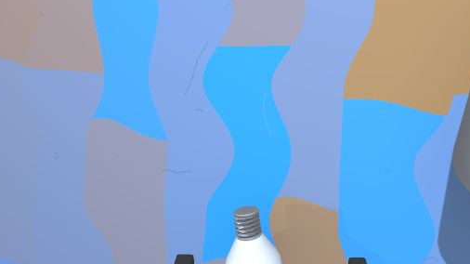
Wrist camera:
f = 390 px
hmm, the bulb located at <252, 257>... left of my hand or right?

left

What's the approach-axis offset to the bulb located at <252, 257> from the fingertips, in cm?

3.6 centimetres

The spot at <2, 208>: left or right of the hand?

left

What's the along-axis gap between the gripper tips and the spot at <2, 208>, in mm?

90 millimetres

